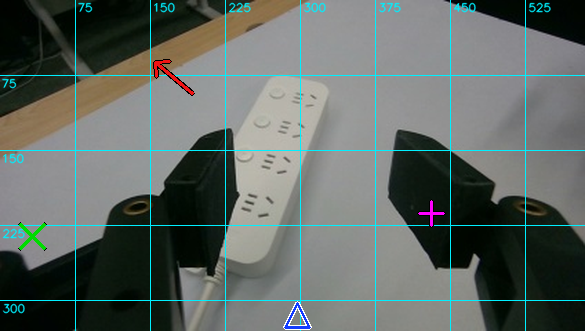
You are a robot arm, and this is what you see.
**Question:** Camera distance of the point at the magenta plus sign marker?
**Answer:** 3.4 inches

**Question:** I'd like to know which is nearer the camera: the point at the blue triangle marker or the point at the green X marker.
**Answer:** The point at the blue triangle marker

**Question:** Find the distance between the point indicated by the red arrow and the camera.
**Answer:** 16.5 inches

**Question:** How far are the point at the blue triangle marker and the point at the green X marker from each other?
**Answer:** 9.1 inches

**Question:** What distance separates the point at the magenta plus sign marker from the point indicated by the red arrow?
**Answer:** 17.2 inches

